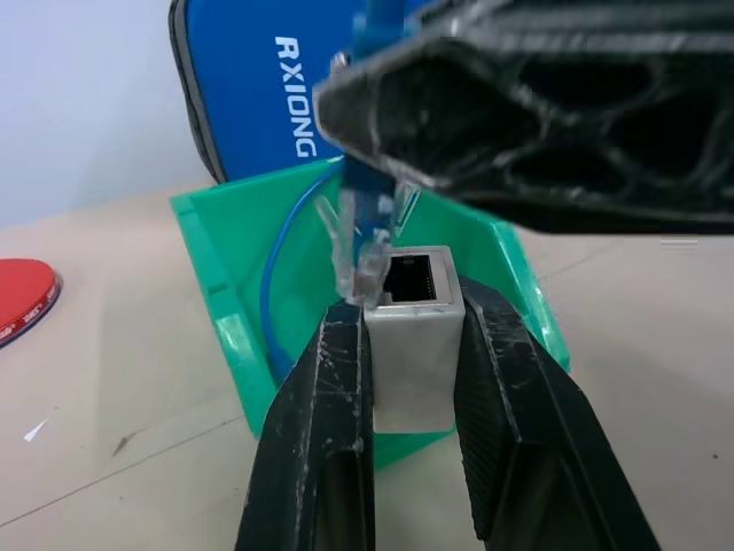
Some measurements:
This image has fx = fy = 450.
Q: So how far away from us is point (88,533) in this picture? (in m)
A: around 0.167 m
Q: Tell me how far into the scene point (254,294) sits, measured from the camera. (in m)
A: around 0.260 m
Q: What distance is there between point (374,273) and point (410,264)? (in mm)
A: around 20 mm
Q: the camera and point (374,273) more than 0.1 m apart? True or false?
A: false
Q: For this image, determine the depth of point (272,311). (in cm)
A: around 26.2 cm
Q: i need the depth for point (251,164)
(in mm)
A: around 364 mm
